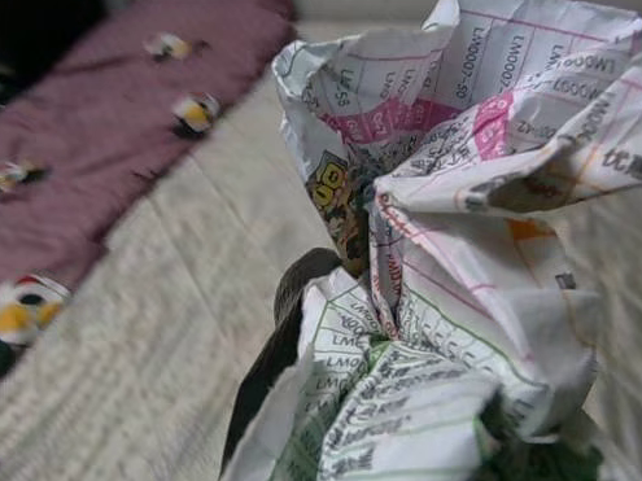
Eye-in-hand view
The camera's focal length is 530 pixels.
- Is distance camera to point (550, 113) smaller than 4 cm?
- no
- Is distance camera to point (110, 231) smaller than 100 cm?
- yes
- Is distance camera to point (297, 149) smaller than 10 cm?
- yes
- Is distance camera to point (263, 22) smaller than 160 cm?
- yes
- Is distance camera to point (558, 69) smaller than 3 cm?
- no
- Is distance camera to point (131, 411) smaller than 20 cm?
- no
